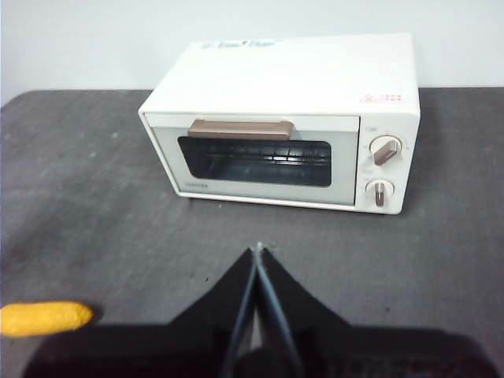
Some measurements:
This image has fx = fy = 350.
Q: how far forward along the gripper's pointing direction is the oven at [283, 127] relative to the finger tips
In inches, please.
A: 12.3 inches
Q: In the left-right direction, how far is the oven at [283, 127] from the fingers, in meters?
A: right: 0.032 meters
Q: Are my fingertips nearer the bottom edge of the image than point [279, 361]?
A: no
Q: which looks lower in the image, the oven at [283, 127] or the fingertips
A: the fingertips
